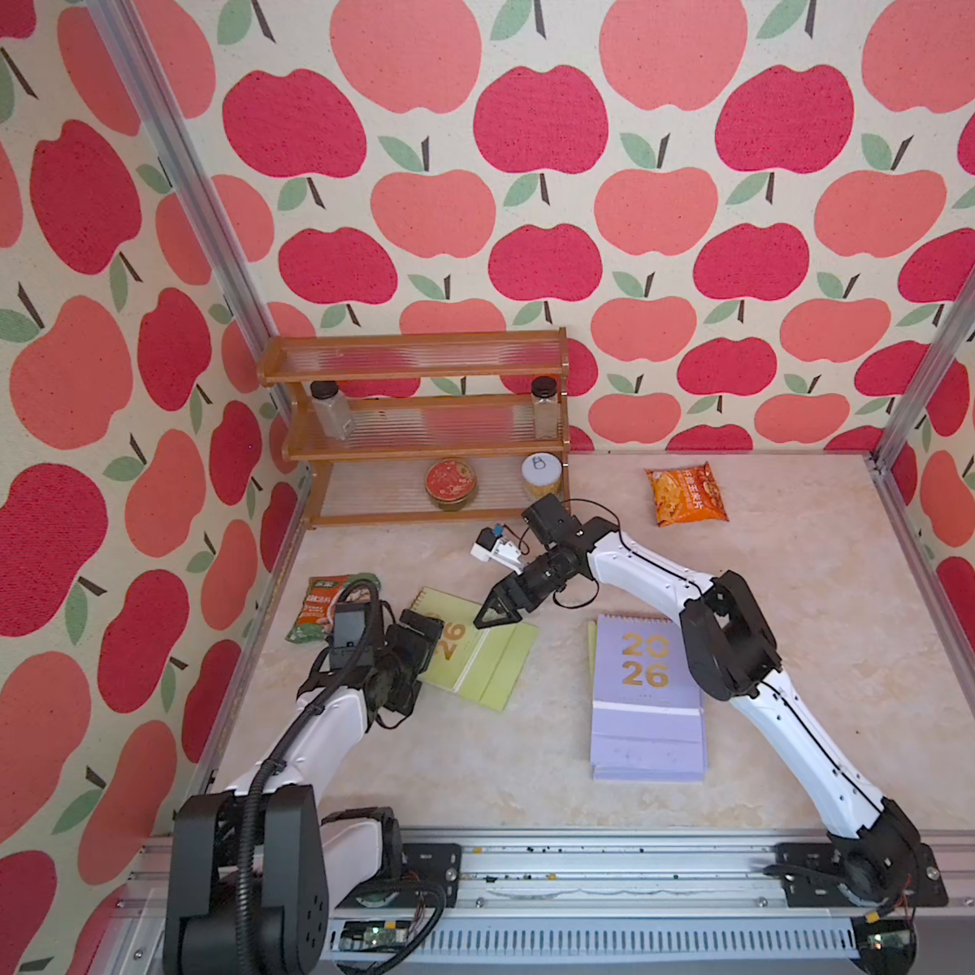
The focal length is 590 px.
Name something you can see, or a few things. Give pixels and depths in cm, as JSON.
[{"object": "green red food packet", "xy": [322, 591], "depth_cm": 100.2}, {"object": "orange snack bag", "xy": [676, 491], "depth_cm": 111.6}, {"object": "wooden three-tier shelf", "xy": [445, 422], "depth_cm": 119.4}, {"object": "red flat tin can", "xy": [450, 484], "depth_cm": 112.0}, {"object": "white lid yellow can", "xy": [541, 470], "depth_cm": 111.7}]
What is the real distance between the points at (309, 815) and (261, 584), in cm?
72.2
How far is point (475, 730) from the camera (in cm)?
87.8
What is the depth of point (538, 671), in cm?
93.5
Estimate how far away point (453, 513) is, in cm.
112.9
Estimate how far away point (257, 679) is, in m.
0.931
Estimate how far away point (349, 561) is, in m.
1.072
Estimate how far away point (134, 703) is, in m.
0.759
